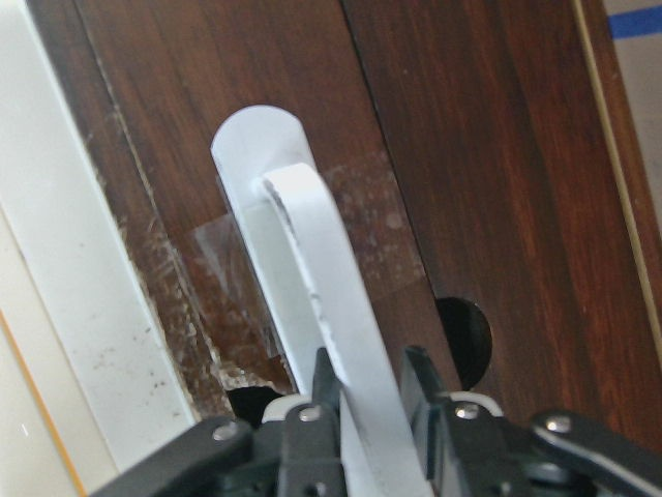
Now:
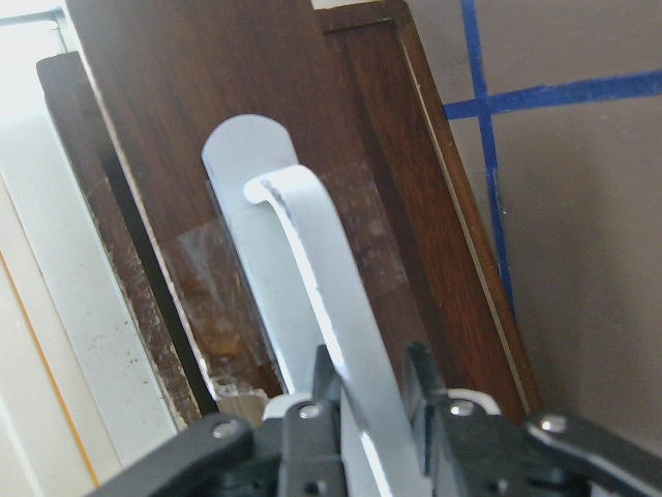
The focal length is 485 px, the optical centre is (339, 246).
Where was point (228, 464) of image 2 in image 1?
on the gripper
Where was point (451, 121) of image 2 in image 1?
[620, 41]
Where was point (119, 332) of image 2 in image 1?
[138, 344]
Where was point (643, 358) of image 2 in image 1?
out of view
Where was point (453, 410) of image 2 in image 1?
on the gripper
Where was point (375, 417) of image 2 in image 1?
moved
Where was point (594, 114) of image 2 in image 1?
out of view
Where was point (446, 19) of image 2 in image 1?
out of view
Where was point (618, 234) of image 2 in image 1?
out of view
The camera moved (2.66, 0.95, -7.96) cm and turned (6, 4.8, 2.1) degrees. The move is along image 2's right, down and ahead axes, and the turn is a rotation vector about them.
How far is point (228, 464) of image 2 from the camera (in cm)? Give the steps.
Same point in image 1: it moves with the camera, so can't triangulate
Depth by eye: about 9.7 cm
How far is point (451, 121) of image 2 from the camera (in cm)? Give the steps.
Same point in image 1: (620, 41)
Lens distortion: small
With the camera's turn undone = (620, 41) rotated by (-6, -4.8, -2.1) degrees = (553, 97)
Parallax in x = 553 - 451 = 102 px
Pixels from centre = 553 - 339 = 214 px
Depth = (focal length * move right - pixels from centre * move ahead) / parallax = (485 * 2.66 - 214 * (-7.96)) / 102 = (1290.1 - (-1703.44)) / 102 = 2993.54 / 102 = 29.3 cm
